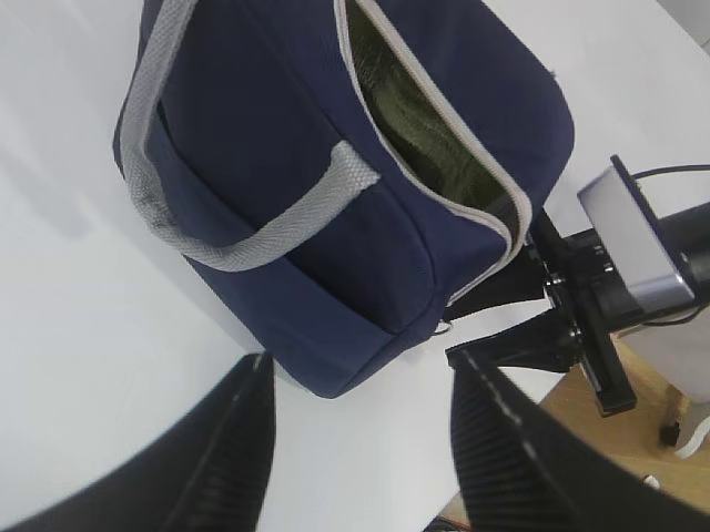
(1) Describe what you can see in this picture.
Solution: A navy blue bag with grey straps and an open zip lies on a white surface, with a black and silver robot gripper beside it on the right and two dark, blurry fingers at the bottom edge.
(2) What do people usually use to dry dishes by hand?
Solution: A tea towel
(3) What distance separates the white table at <78, 334> from the camera, in centimetres? Reply in plain English.
Solution: Looks like 35 centimeters.
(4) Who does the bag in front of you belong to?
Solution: I can't tell from the photo.
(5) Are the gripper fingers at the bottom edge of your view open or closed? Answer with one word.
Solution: Open
(6) Compute the depth of point <629, 348> in camera coordinates. Give it in centimetres. Reply in plain English.
Solution: Depth: 149 centimeters.
(7) Point <151, 257> and point <190, 207>: which of them is farther from the lens? Reply in plain English.
Solution: Point <151, 257> is further away.
